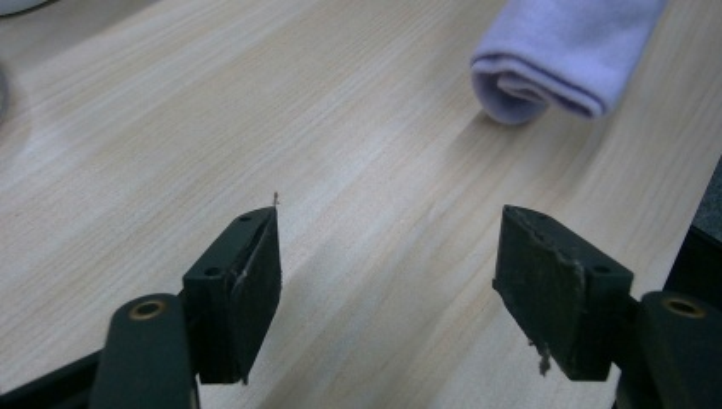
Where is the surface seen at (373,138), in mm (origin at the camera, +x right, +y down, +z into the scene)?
(5, -27, 151)

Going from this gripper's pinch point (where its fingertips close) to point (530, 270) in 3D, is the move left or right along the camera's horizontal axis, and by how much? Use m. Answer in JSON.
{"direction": "right", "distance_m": 0.028}

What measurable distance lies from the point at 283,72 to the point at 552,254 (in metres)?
0.134

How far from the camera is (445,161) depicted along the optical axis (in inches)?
5.88

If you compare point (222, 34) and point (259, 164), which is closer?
point (259, 164)

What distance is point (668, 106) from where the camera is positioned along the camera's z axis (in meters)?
0.175

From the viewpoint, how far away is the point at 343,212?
5.34 inches

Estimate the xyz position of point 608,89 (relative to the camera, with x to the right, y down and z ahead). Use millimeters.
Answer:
(81, -38, 120)

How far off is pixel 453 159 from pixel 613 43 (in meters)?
0.064

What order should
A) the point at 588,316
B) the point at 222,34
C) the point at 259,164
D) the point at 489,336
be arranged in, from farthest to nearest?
1. the point at 222,34
2. the point at 259,164
3. the point at 489,336
4. the point at 588,316

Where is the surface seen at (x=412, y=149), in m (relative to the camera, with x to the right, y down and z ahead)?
(0.021, -0.023, 0.151)

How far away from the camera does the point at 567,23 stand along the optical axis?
11.9 cm

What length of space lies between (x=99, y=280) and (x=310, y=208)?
0.234 ft

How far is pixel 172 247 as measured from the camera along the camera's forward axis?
12.4 centimetres

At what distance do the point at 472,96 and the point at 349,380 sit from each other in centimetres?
12.8

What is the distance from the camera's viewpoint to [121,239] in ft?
0.407

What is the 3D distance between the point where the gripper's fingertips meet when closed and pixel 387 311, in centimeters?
2.8

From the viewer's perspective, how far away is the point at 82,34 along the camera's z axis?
16.3cm

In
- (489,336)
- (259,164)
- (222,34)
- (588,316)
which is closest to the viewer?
(588,316)

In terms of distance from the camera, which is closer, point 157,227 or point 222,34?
point 157,227

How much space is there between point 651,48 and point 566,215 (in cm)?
12.3

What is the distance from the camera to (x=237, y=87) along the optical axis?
0.516 ft

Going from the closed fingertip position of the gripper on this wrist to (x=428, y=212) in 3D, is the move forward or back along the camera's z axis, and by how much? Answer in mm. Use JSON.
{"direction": "forward", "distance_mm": 25}

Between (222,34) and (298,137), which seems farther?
(222,34)

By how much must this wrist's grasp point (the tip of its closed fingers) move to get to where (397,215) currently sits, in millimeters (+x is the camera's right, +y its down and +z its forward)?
(4, -3, 23)

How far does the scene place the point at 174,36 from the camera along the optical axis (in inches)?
6.59

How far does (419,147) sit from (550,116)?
0.213 feet
